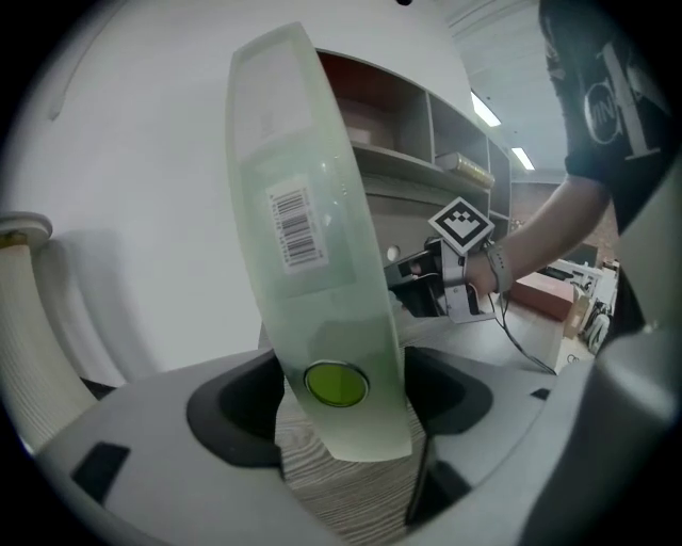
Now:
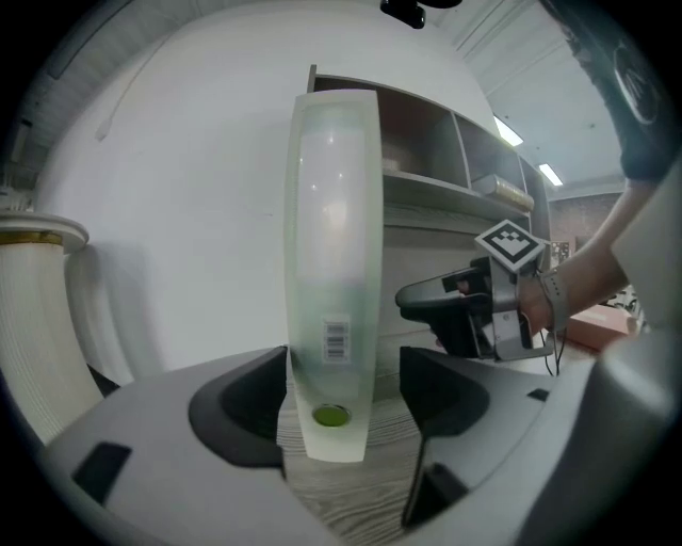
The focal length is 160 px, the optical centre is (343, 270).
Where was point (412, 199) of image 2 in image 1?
[379, 170]
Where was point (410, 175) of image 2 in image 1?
[378, 148]
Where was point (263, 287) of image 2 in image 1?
[240, 252]
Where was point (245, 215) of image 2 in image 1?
[218, 183]
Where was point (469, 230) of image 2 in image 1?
[431, 201]
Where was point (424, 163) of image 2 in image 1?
[394, 137]
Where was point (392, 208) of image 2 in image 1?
[361, 177]
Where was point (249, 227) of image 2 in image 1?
[223, 194]
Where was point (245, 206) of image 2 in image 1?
[218, 173]
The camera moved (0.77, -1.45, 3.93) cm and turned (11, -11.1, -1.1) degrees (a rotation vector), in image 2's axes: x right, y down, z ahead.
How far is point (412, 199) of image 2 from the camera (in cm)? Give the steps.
Same point in image 1: (379, 170)
Lens distortion: too large to triangulate
Estimated depth: about 31.9 cm
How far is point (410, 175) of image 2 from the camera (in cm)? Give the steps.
Same point in image 1: (378, 148)
Lens distortion: too large to triangulate
Estimated depth: about 22.8 cm
